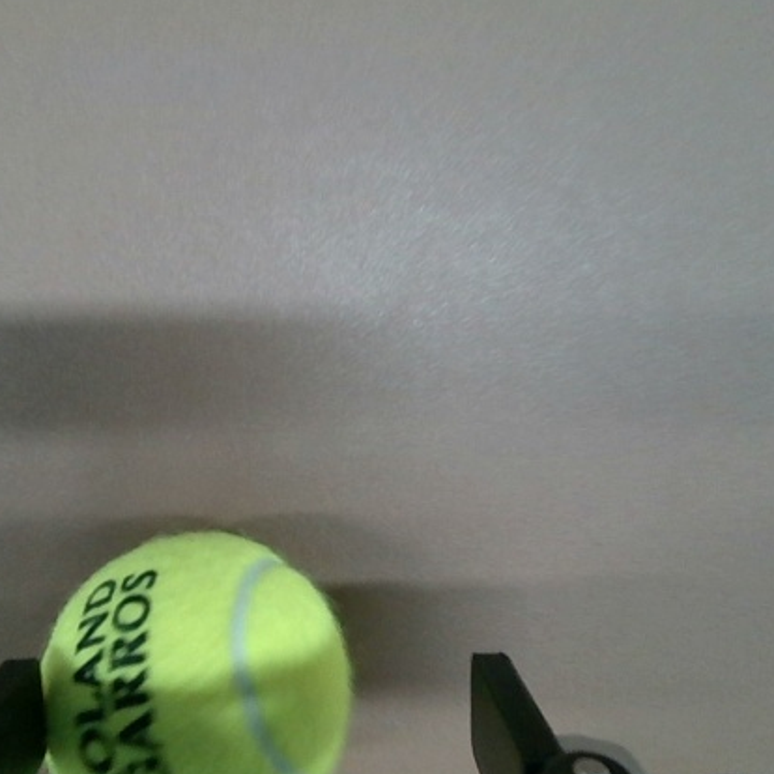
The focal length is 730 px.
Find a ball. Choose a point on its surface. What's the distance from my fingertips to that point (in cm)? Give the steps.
Where the fingertips would meet: pixel (259, 675), depth ≈ 16.4 cm
Ball: pixel (197, 675), depth ≈ 13.4 cm
Ahead = object depth - fingertip depth = 13.4 - 16.4 = -3.0 cm
Right of the fingertips ≈ -1.0 cm
Down from the fingertips ≈ -1.1 cm
Straight-line distance = √(ahead² + right² + down²) = √((-3.0)² + (-1.0)² + (-1.1)²) = 3.3 cm
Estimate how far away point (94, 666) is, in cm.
13.8
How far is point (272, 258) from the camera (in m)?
0.180
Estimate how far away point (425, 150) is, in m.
0.178
